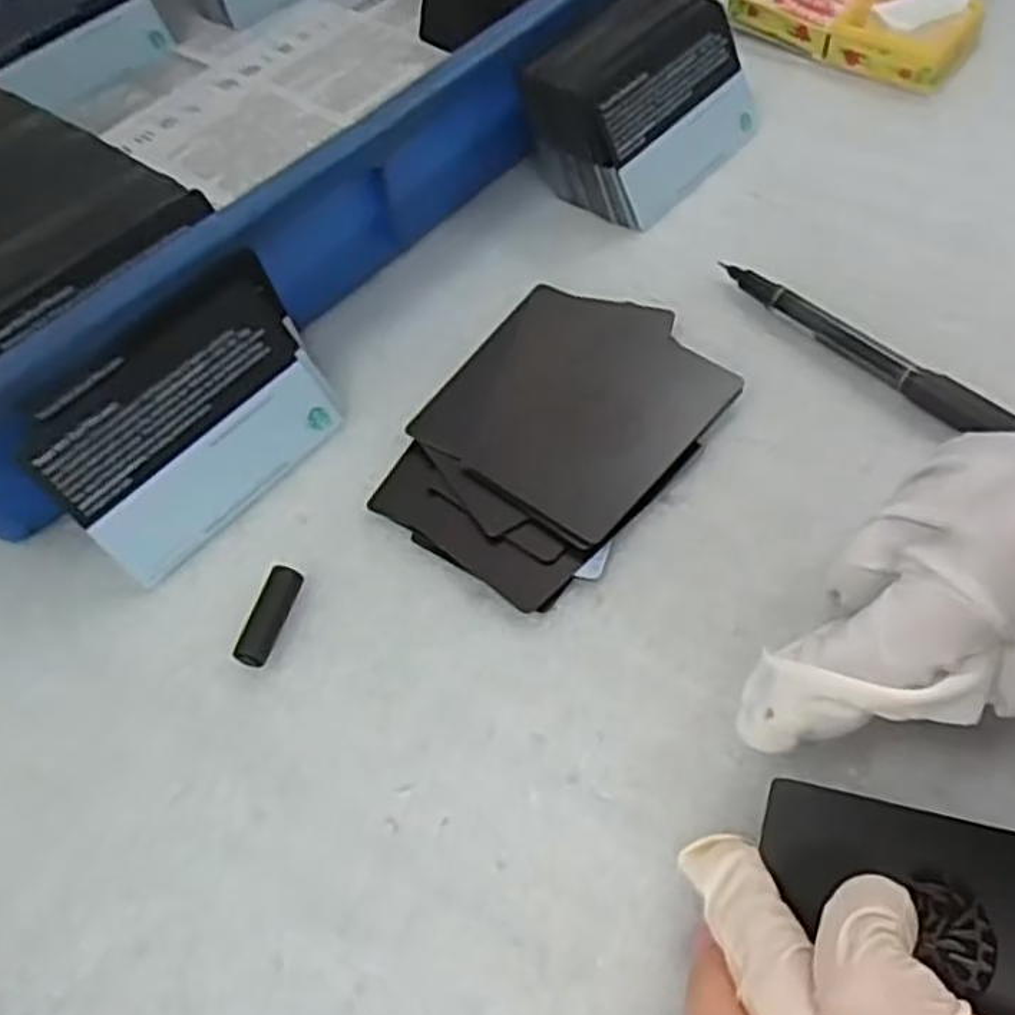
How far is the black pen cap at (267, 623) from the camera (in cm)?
27.4
